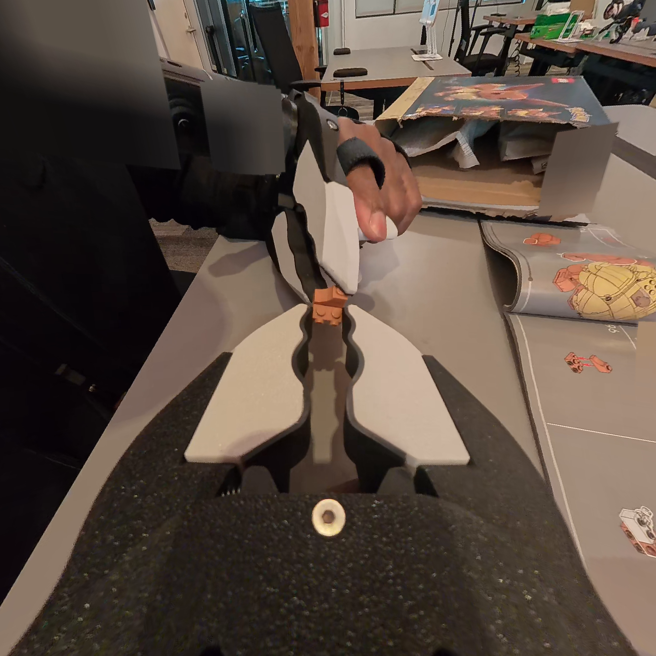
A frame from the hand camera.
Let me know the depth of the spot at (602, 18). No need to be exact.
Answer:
around 228cm
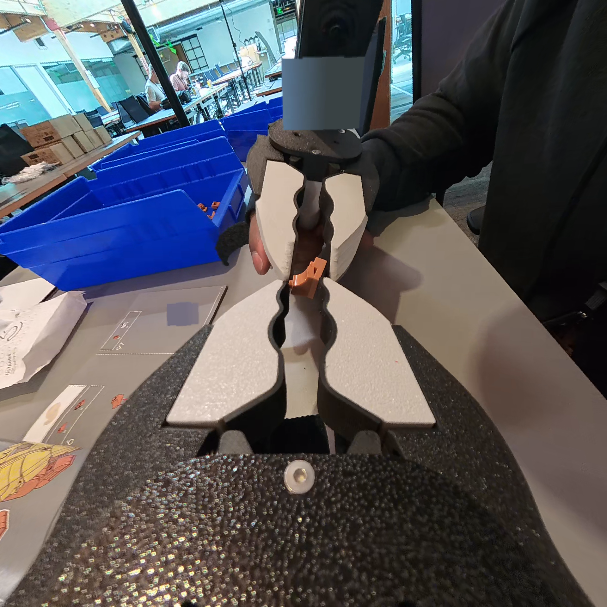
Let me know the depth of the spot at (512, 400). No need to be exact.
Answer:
around 16cm
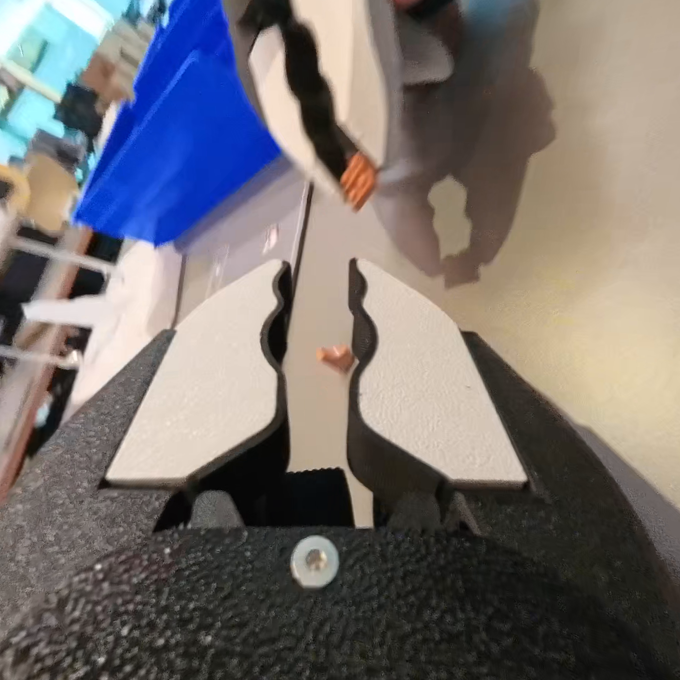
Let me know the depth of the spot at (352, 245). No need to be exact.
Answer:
around 23cm
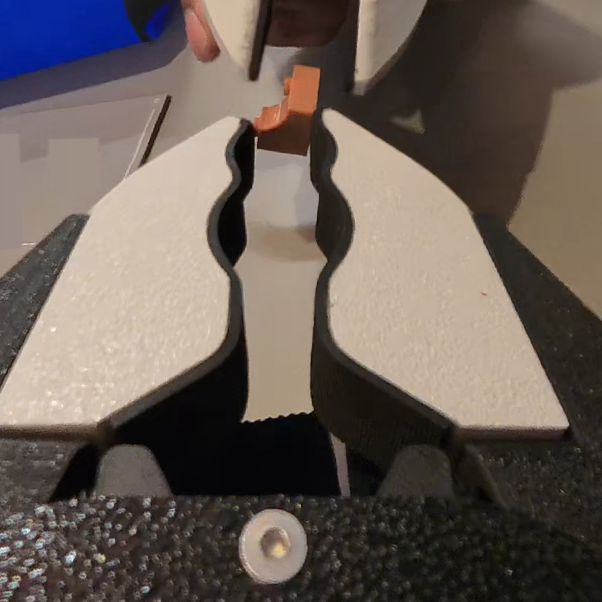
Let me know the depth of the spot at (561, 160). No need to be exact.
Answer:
around 20cm
